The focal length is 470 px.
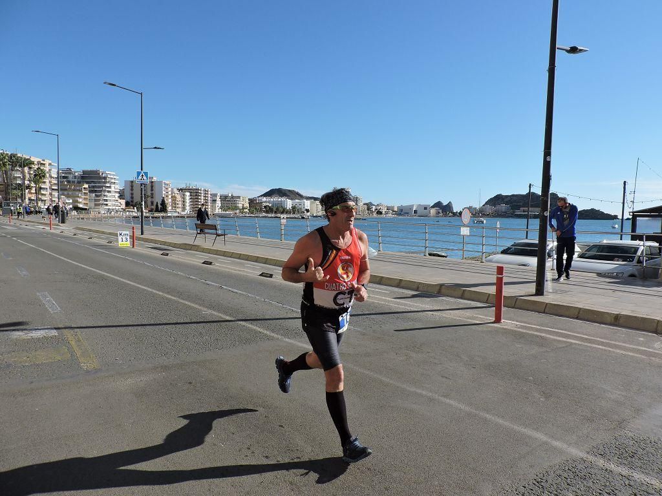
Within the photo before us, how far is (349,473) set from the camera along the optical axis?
304 centimetres

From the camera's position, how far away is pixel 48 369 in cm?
491

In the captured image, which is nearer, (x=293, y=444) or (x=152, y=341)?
(x=293, y=444)

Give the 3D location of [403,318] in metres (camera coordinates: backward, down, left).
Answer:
(-7.76, 1.15, -1.18)

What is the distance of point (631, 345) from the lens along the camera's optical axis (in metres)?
6.36

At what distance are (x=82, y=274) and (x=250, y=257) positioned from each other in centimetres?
627

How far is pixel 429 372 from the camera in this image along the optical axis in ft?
16.4

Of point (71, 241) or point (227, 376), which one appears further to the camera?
point (71, 241)

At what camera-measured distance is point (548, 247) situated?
19.8 meters

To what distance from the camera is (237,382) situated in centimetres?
461

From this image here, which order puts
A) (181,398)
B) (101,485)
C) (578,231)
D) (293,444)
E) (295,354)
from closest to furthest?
(101,485), (293,444), (181,398), (295,354), (578,231)

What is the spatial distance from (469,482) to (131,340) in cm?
466

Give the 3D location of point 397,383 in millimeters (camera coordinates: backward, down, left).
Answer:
(-4637, 1334, -656)

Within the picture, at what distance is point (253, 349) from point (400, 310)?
342cm

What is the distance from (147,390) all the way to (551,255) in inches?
585

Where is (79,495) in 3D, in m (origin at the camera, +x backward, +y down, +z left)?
(-2.76, 1.44, 1.47)

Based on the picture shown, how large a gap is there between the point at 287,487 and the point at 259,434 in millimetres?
707

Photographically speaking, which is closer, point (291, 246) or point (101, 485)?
point (101, 485)

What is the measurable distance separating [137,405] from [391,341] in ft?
10.8

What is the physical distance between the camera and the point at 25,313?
24.5 feet

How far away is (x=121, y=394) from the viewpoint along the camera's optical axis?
425 centimetres

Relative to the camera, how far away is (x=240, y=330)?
668cm

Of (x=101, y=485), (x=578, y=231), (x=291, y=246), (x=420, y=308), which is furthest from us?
(x=291, y=246)
